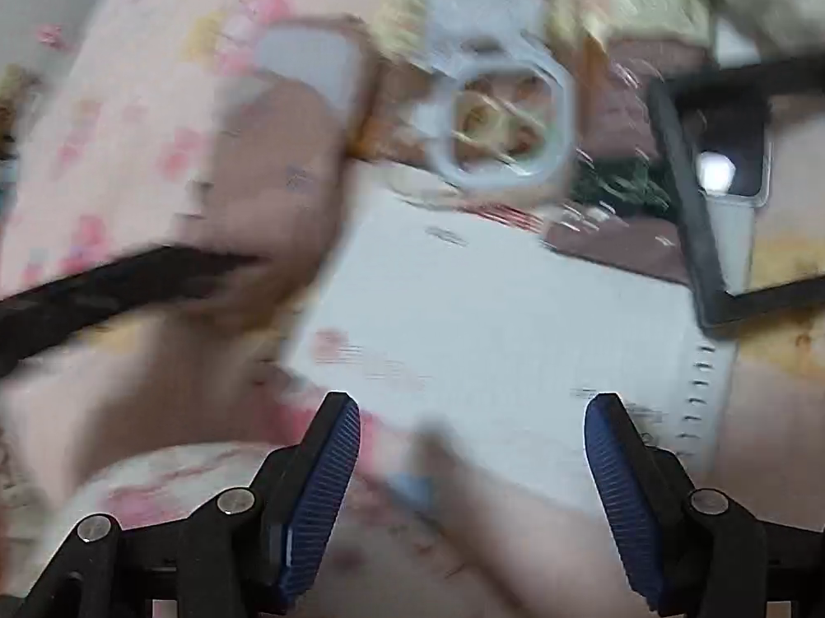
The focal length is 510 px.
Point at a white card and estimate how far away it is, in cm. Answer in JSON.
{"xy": [510, 333], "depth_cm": 15.1}
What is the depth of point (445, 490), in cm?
14.2
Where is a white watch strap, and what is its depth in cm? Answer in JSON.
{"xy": [705, 408], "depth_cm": 12.0}
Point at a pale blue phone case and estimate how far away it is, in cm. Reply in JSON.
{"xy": [501, 69], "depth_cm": 17.2}
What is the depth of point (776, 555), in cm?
6.4
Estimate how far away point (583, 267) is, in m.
0.15
